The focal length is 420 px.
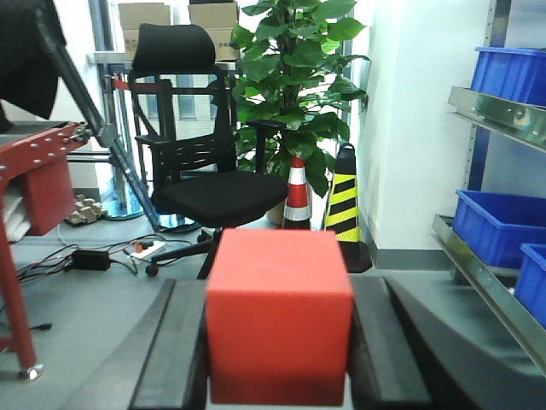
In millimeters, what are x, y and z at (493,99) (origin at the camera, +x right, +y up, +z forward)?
(702, 288, 1347)

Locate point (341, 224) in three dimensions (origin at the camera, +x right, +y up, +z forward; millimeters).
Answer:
(333, -165, 2029)

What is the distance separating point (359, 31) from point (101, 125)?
141.1 cm

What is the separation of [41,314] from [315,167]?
143.6cm

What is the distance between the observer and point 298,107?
2180 millimetres

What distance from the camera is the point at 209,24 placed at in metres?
2.231

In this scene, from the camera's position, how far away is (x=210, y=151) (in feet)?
6.836

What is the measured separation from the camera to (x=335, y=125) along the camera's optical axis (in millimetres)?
2129

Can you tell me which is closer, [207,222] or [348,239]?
[207,222]

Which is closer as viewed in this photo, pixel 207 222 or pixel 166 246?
pixel 207 222

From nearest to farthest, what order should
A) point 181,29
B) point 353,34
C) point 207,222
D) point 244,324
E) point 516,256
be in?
point 244,324
point 516,256
point 207,222
point 181,29
point 353,34

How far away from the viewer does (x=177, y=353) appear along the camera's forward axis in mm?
78

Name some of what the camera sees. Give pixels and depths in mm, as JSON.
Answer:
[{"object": "magnetic block", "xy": [277, 315], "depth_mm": 85}]

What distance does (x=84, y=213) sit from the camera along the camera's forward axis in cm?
262.7

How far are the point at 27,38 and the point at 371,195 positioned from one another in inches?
62.87

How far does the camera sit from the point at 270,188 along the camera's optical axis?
1.842 metres

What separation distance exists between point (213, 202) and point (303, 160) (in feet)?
1.988

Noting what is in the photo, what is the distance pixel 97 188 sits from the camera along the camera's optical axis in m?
2.908
